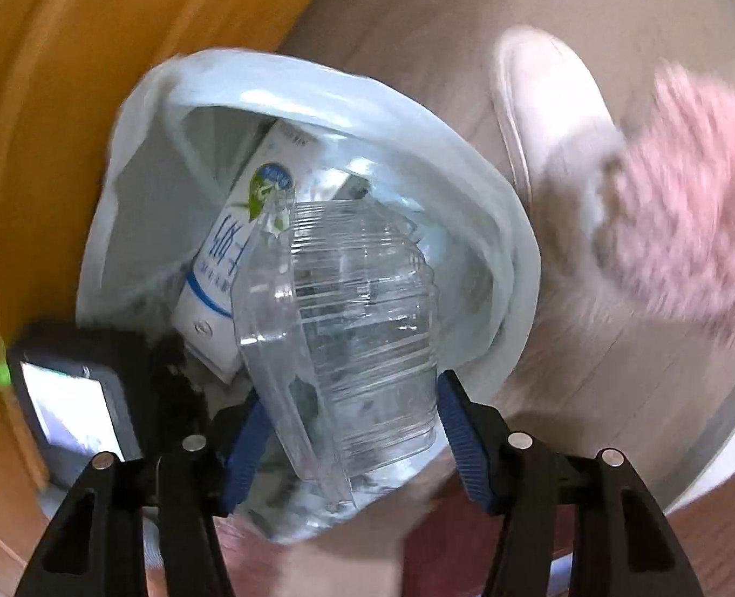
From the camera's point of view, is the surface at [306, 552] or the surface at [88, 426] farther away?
surface at [306, 552]
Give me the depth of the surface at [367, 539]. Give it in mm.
500
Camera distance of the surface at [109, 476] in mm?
56
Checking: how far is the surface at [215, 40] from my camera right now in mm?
139
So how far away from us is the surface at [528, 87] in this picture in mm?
228
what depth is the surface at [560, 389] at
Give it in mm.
375
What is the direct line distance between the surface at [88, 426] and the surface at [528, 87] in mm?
413
